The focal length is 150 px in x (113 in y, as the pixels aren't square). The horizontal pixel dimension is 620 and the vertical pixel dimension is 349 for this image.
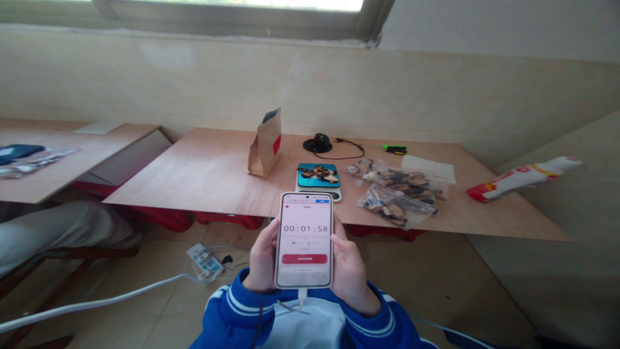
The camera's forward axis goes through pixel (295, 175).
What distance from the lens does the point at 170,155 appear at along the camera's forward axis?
1.902ft

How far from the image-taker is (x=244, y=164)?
1.819 feet

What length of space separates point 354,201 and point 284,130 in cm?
47.0

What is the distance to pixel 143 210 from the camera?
0.700 meters

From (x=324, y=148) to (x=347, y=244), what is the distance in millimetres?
525

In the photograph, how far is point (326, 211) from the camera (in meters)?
0.225

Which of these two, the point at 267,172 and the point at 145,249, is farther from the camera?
the point at 145,249

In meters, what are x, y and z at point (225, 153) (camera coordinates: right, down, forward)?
(-0.272, -0.114, 0.599)

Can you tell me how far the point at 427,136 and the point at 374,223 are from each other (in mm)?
607

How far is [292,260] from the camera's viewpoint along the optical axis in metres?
0.208

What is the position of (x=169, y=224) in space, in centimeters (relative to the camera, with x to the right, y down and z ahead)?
(-73.7, 38.0, 89.8)

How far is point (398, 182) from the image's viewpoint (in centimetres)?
42.2

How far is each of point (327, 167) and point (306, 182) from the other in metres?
0.110

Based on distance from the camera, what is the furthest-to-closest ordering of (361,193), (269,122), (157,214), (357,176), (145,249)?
(145,249), (157,214), (357,176), (361,193), (269,122)

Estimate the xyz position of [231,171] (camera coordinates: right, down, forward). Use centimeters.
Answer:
(-22.0, -1.7, 52.5)

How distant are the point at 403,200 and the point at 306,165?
30.6 cm

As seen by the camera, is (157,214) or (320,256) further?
(157,214)

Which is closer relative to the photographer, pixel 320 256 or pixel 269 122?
pixel 320 256

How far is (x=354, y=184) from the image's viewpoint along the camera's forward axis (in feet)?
1.610

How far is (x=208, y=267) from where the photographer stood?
76.9 centimetres

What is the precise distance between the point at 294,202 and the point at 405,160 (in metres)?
0.586

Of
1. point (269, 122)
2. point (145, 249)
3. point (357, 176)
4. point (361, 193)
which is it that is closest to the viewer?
point (269, 122)

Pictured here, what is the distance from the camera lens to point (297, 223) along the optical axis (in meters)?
0.218
